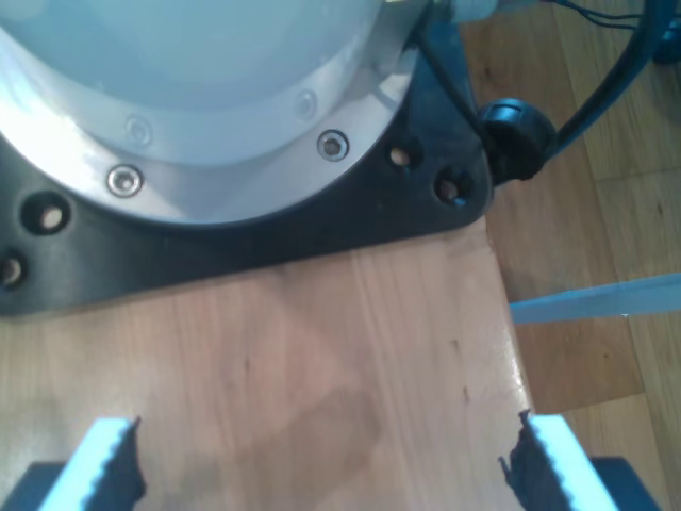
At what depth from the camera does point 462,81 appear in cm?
19.1

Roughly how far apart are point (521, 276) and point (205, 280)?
96.0 centimetres

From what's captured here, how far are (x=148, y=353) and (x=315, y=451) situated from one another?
0.053 metres

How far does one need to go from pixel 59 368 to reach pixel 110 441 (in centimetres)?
6.5

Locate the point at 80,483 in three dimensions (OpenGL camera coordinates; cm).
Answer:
(-4.2, -3.6, -10.6)

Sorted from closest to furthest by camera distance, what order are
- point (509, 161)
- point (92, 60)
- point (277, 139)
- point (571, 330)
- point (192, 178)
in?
point (92, 60) → point (277, 139) → point (192, 178) → point (509, 161) → point (571, 330)

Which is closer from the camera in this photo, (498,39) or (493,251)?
(493,251)

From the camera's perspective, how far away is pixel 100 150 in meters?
0.154

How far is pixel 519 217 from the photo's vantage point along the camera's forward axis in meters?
1.092

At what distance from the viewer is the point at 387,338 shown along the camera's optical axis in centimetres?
18.6

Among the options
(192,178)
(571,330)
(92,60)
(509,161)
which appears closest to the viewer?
(92,60)

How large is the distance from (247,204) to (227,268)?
0.94 inches

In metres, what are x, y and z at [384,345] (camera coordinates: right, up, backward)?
(0.012, -0.024, -0.186)

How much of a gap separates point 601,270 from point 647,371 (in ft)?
0.576

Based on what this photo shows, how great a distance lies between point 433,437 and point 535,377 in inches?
35.37

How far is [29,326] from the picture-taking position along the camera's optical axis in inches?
6.80

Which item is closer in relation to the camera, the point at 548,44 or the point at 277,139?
the point at 277,139

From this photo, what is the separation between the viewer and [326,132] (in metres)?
0.146

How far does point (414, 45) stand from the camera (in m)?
0.146

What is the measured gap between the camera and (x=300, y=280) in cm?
18.4

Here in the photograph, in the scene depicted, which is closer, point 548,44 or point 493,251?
point 493,251

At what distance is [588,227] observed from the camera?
1.108m

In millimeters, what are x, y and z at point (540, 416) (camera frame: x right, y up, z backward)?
(36, -29, -119)
